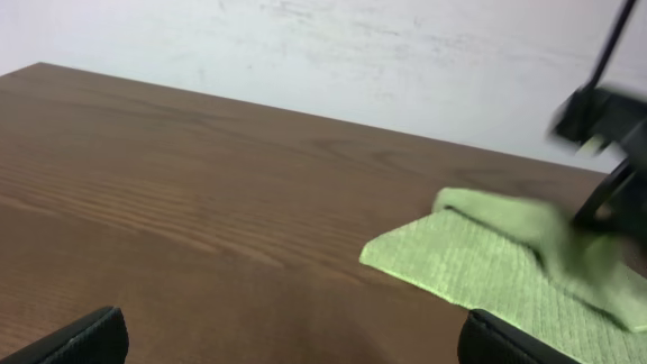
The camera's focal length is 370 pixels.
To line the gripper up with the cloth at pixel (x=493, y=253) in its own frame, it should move 21.5 centimetres right and 14.8 centimetres down.
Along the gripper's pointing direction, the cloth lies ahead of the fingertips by 25.0 centimetres.
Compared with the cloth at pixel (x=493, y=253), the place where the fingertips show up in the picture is lower.
